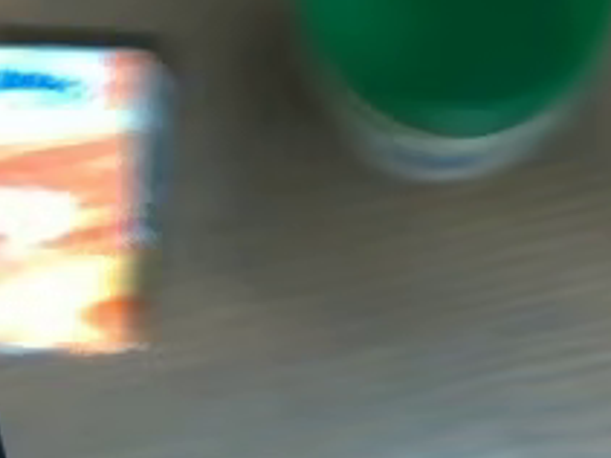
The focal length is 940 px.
the depth at point (x=172, y=311) (inches)? Leave out the unit. Answer: 10.2
Estimate the camera's range to point (x=296, y=123). [inches] Leave out the unit. Answer: 10.3
depth from camera for point (x=250, y=186)
[inches] Leave out the unit. Answer: 10.3
